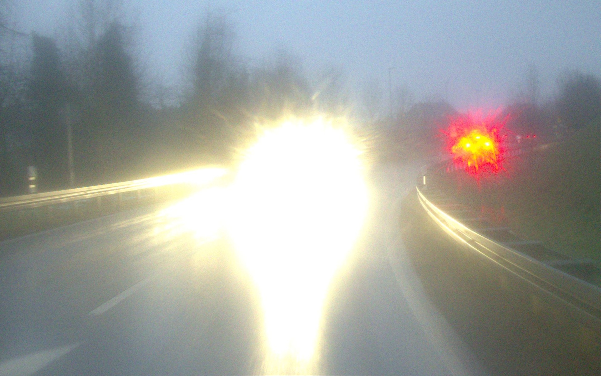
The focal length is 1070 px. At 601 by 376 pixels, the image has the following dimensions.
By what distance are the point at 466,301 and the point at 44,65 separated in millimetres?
61819

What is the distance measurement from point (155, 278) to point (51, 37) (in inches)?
2340

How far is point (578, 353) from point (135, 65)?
31.0 metres

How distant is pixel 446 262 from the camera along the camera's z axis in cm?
1668

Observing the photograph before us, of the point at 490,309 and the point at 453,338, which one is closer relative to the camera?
the point at 453,338

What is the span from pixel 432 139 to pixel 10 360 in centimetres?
1723

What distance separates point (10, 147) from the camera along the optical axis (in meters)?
65.8

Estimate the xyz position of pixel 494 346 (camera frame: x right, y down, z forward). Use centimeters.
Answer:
(170, 140, 931)

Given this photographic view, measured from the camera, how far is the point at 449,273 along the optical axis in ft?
50.1

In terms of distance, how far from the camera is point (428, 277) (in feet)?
47.3

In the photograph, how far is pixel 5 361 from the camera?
7628mm

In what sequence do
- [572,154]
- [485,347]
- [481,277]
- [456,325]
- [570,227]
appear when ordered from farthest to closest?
[572,154]
[570,227]
[481,277]
[456,325]
[485,347]

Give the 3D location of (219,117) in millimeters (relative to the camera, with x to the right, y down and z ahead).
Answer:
(-3938, -3278, 53252)

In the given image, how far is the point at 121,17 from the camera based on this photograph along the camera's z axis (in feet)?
126

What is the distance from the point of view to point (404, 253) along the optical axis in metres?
17.8

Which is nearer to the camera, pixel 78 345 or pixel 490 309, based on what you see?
pixel 78 345

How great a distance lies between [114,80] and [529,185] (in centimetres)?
1517

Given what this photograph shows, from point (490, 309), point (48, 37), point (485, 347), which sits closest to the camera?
point (485, 347)

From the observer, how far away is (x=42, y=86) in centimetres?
7094

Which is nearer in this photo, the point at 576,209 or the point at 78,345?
the point at 78,345

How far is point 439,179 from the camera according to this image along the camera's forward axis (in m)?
24.1

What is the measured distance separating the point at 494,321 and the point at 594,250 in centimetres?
852

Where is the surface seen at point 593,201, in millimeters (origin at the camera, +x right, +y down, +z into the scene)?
(6364, 383, 23181)
